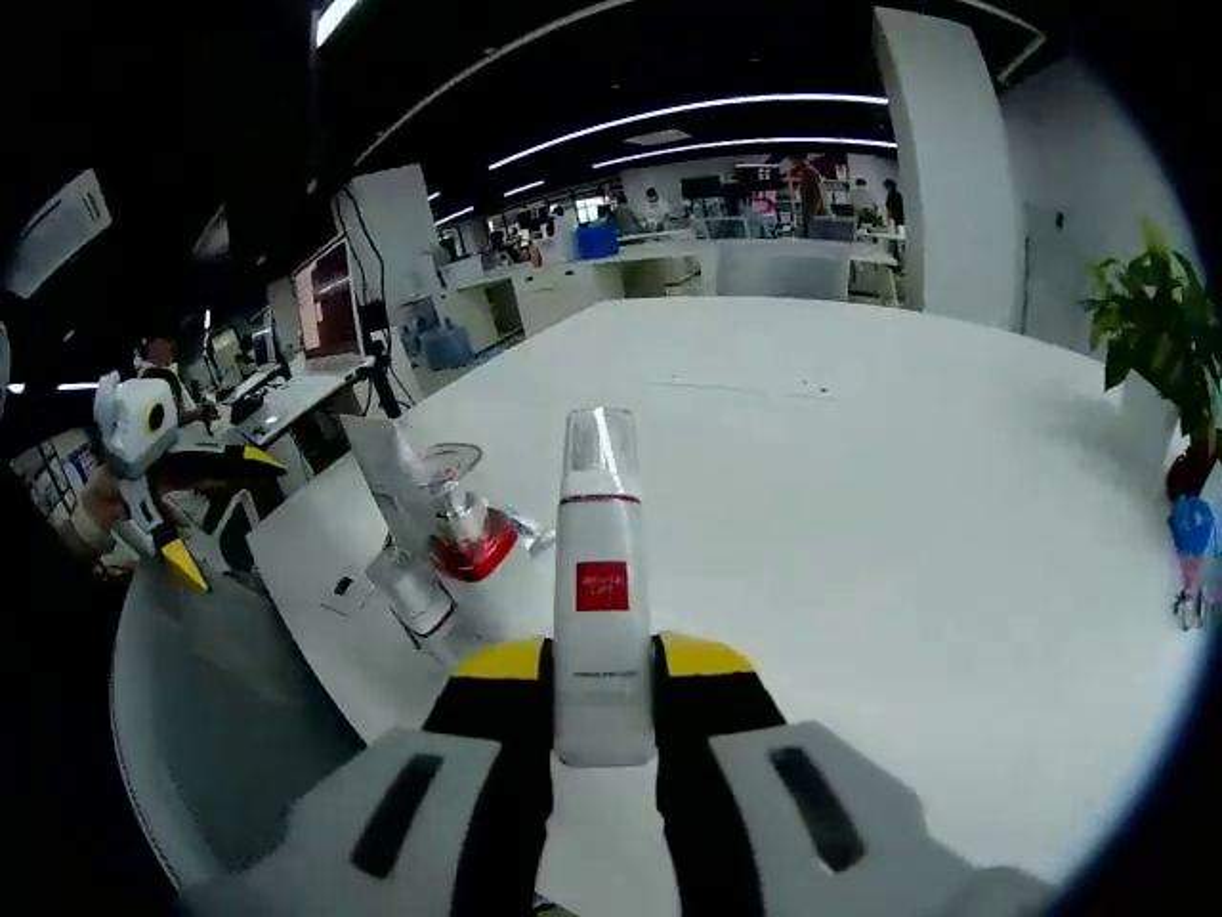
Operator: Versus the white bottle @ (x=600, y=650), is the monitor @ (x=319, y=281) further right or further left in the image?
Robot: Left
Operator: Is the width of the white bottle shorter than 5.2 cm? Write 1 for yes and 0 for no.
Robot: 1
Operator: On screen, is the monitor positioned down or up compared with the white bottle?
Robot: Up
